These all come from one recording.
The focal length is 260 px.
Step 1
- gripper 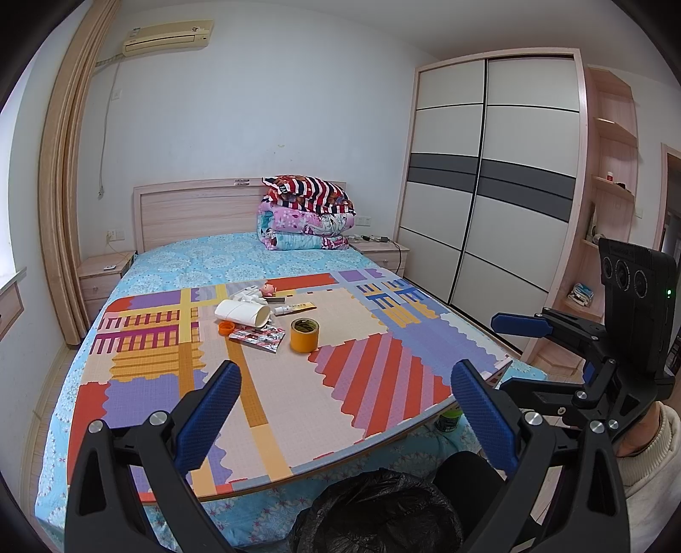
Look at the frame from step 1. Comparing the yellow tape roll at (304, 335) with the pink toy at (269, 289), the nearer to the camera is the yellow tape roll.
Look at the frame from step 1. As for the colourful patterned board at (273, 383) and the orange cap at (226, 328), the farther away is the orange cap.
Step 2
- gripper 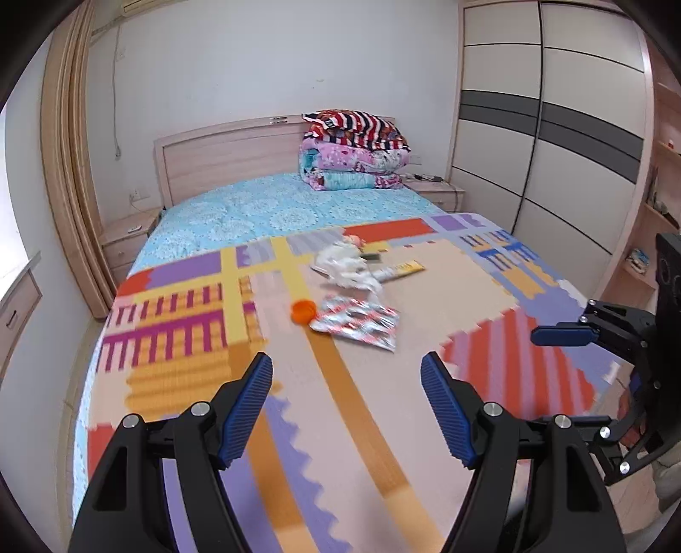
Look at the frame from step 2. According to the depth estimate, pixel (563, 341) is 147 millimeters from the camera.
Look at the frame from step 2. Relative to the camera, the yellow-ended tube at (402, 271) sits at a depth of 370 millimeters.
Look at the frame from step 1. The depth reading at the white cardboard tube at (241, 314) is 436 millimeters.
